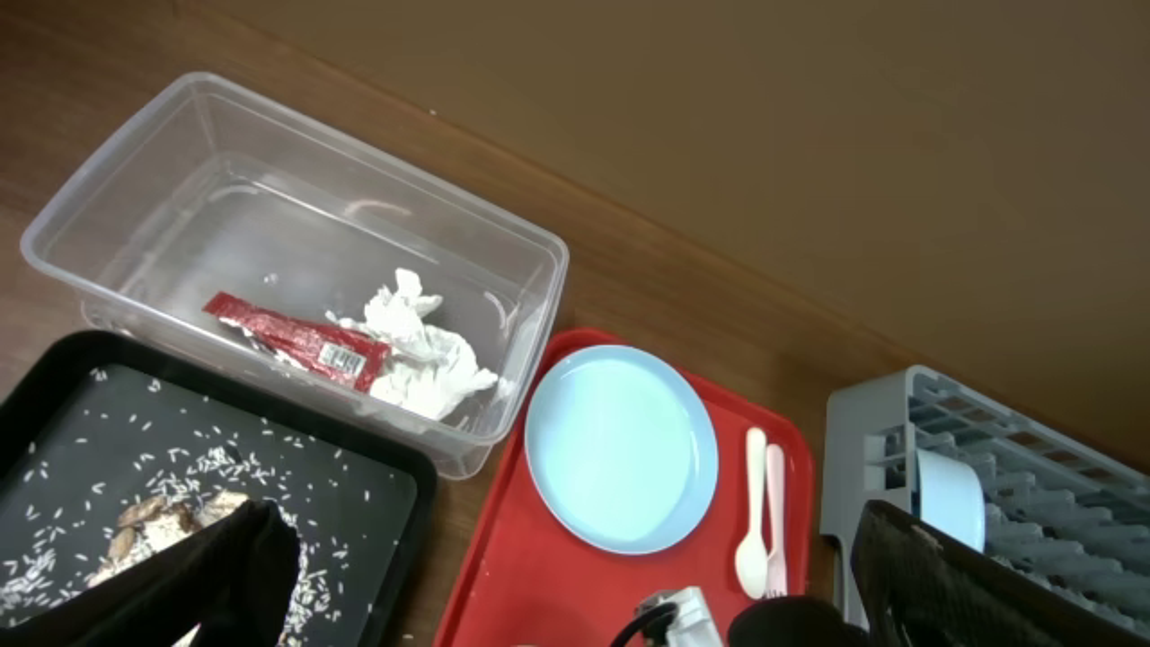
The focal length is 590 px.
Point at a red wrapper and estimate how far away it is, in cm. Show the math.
Pixel: (336, 353)
Edges: (213, 299), (380, 371)
Span in pixels = √((380 − 213)² + (371 − 299)²) = 182 px
Physical span ≈ 13.6 cm
Depth = focal length × physical span ÷ span in pixels = 590 × 13.6 ÷ 182 = 44.1 cm
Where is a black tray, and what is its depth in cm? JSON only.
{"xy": [105, 385], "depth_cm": 41.1}
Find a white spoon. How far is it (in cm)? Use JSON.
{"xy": [751, 549], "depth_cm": 52.3}
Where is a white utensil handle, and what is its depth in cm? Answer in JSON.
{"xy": [777, 460], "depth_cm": 57.5}
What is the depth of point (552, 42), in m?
0.517
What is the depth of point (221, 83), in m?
0.431
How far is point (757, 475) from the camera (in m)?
0.558
